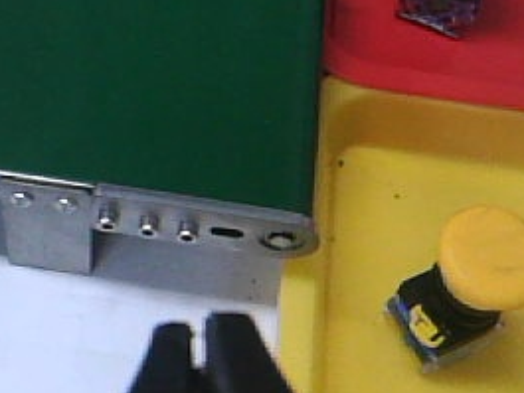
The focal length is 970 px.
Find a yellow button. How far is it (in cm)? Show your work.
Location: (493, 259)
Endpoints: (494, 208), (494, 309)
Size in the image = 309 - 208 = 101 px
Actual size ≈ 3.5 cm
Depth = focal length · actual size / size in the image = 970 · 3.5 / 101 = 33.6 cm
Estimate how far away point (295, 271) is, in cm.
36.6
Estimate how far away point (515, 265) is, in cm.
32.5
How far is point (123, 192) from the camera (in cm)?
33.4
